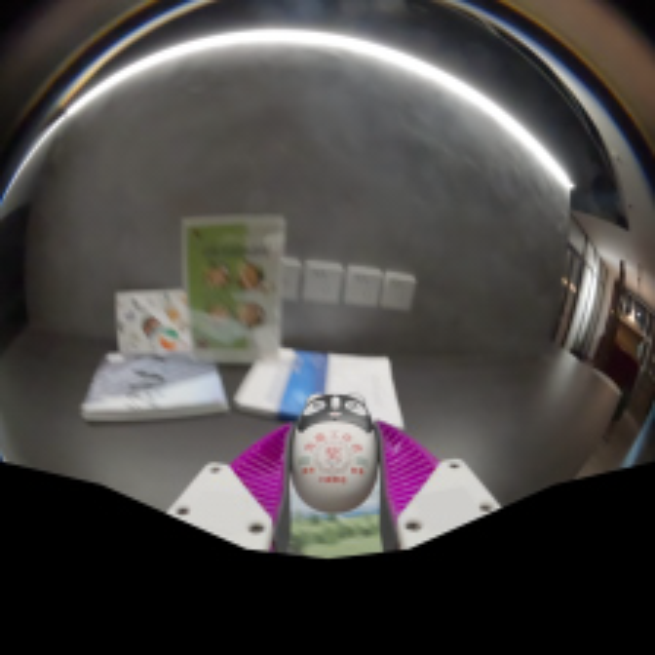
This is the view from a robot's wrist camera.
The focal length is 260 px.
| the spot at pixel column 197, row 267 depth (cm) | 47.5 |
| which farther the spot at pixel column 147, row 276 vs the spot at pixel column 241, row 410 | spot at pixel column 147, row 276 |
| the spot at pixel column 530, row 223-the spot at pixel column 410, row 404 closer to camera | spot at pixel column 410, row 404 |
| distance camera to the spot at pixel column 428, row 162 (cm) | 55.4 |
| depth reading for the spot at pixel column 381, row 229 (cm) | 60.1 |
